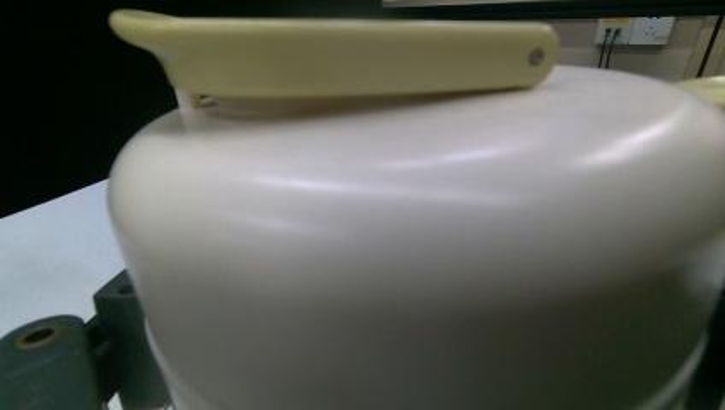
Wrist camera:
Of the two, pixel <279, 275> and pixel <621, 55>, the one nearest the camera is pixel <279, 275>.
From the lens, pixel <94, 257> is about 270 millimetres away.
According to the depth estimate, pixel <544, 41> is 63 millimetres from the camera.
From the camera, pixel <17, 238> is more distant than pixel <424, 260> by 260 millimetres.
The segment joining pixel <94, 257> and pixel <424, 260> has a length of 306 millimetres.
